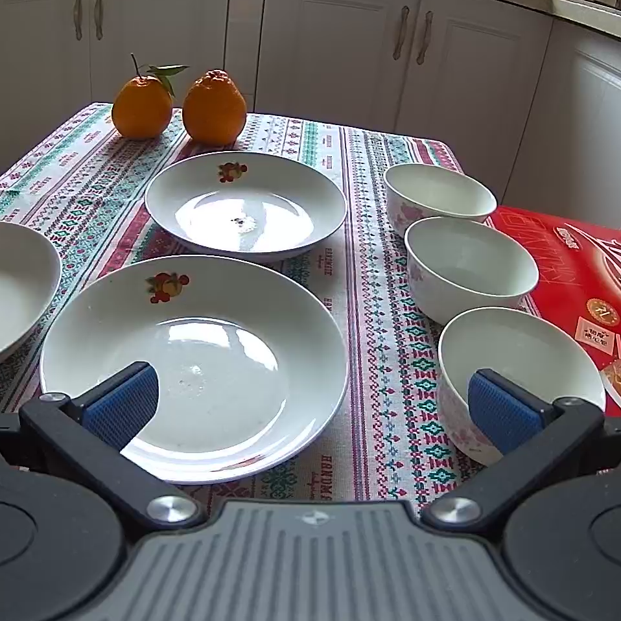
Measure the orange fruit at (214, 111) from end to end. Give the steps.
Real size ≈ 8.1 cm
Edges: (190, 136), (237, 89)
Size in pixels = √((237 − 190)² + (136 − 89)²) = 66 px
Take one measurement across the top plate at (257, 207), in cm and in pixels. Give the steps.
Real size ≈ 18.0 cm
Edges: (146, 190), (342, 220)
Size in pixels = √((342 − 146)² + (220 − 190)²) = 198 px
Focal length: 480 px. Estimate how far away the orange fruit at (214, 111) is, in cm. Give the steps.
Distance from the camera = focal length × real size / size in pixels = 480 × 8.1 / 66 = 58.9 cm
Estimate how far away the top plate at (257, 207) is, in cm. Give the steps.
Distance from the camera = focal length × real size / size in pixels = 480 × 18.0 / 198 = 43.6 cm
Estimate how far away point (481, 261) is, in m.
0.395
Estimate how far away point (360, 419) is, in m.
0.283
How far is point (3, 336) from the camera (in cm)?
28.4
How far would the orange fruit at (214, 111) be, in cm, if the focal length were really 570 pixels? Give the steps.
Distance from the camera = focal length × real size / size in pixels = 570 × 8.1 / 66 = 70.0 cm
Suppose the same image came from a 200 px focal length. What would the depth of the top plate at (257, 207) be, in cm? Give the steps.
Distance from the camera = focal length × real size / size in pixels = 200 × 18.0 / 198 = 18.2 cm
